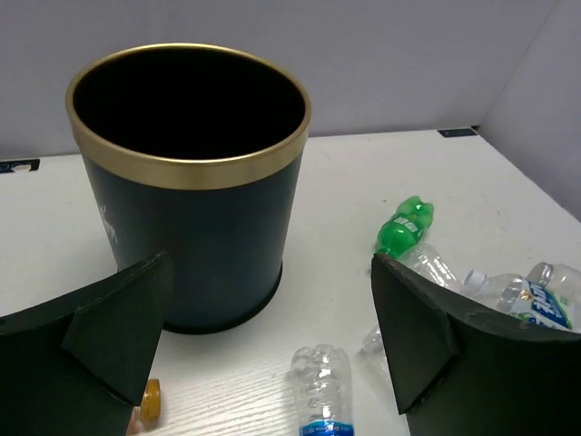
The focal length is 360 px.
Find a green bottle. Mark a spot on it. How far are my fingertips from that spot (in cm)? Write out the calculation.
Where the fingertips would meet: pixel (270, 261), depth ≈ 14.9 cm
Green bottle: pixel (400, 233), depth ≈ 54.3 cm
Forward = object depth - fingertip depth = 54.3 - 14.9 = 39.4 cm
Right of the fingertips ≈ 18.4 cm
Down from the fingertips ≈ 0.2 cm
Straight-line distance = √(forward² + right² + down²) = √(39.4² + 18.4² + 0.2²) = 43.5 cm
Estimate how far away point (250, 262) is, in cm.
38.5
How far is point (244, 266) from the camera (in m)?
0.38
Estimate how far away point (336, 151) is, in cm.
76.6
